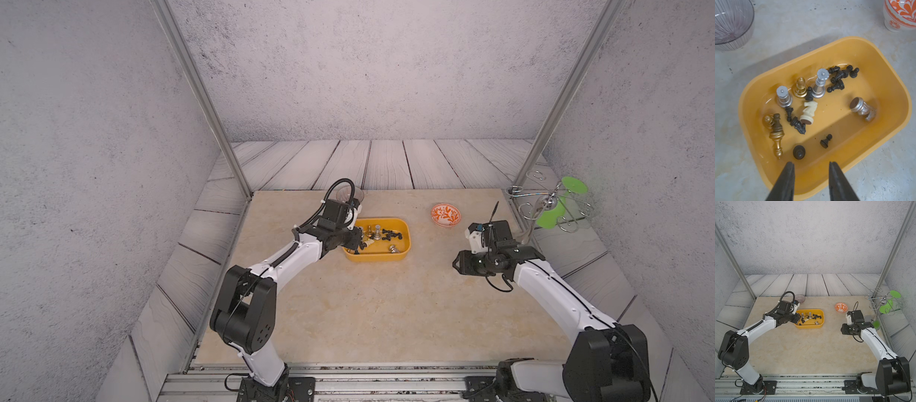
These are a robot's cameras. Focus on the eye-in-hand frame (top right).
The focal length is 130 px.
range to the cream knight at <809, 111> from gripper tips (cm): 12.9
